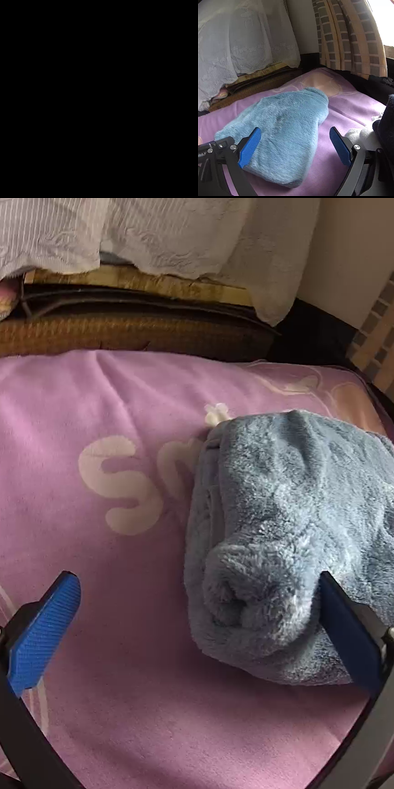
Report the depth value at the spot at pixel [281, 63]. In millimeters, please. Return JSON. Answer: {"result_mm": 587}
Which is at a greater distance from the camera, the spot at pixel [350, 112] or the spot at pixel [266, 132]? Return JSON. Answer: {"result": "spot at pixel [350, 112]"}
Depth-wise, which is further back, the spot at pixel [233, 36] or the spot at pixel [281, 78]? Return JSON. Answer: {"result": "spot at pixel [281, 78]"}
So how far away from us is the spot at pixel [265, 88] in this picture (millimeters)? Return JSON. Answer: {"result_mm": 577}
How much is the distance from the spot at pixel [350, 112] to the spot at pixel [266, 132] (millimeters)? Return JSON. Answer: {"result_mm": 219}
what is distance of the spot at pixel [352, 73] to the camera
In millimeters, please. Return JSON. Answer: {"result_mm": 369}
